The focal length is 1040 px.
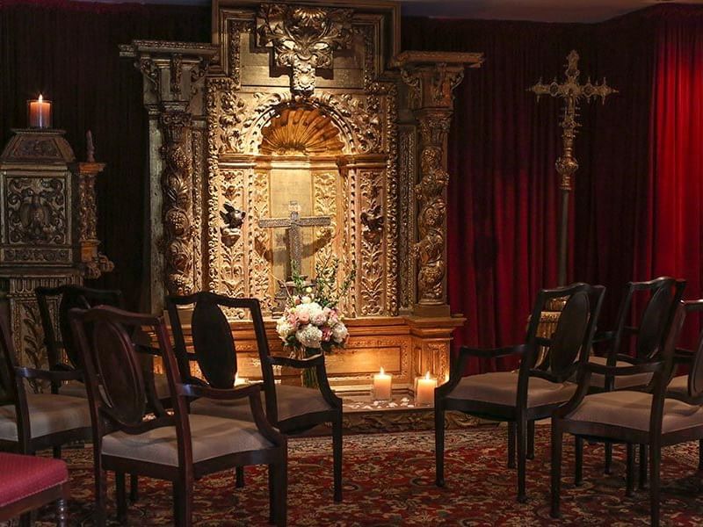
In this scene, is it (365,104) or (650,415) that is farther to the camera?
(365,104)

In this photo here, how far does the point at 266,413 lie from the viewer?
13.6 feet

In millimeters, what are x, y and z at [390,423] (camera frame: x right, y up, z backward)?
(226, -926, -6004)

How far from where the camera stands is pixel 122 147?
6.70m

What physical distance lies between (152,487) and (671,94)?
4358mm

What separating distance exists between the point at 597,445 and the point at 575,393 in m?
1.55

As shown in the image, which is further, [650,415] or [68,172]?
[68,172]

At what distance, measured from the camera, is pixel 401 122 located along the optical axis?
6766 millimetres

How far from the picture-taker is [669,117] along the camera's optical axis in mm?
6980

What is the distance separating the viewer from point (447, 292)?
7301mm

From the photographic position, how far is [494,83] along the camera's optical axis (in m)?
7.34

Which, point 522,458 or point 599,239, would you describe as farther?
point 599,239

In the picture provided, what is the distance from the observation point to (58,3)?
6527 mm

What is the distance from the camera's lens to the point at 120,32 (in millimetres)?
6652

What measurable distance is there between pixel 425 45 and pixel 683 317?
3717mm

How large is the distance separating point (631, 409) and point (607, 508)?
586 millimetres

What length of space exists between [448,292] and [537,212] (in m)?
0.87

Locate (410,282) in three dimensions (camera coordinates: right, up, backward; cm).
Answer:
(39, -12, -679)

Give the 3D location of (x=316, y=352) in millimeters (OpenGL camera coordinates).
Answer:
(-196, -503, -5859)

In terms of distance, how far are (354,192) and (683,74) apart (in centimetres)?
237

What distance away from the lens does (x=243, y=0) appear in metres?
6.43

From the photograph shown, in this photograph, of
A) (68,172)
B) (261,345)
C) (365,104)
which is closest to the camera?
(261,345)

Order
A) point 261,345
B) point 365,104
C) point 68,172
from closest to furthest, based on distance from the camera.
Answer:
point 261,345, point 68,172, point 365,104
